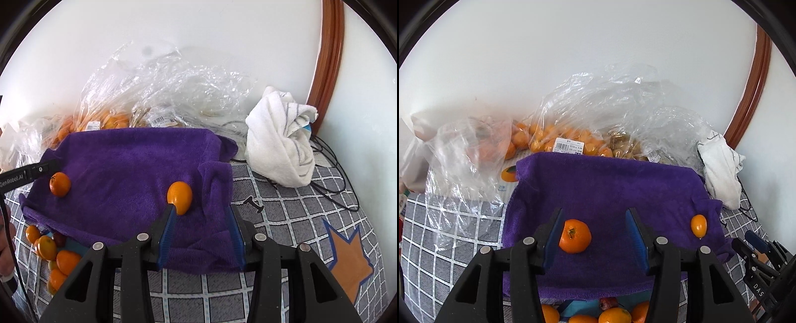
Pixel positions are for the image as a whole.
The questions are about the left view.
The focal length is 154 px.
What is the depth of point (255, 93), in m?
0.376
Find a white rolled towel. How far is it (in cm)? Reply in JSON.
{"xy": [283, 139], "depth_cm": 20.2}
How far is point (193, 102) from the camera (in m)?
0.312
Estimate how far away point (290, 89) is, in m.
0.365
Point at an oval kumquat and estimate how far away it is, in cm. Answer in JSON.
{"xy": [180, 197], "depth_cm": 17.6}
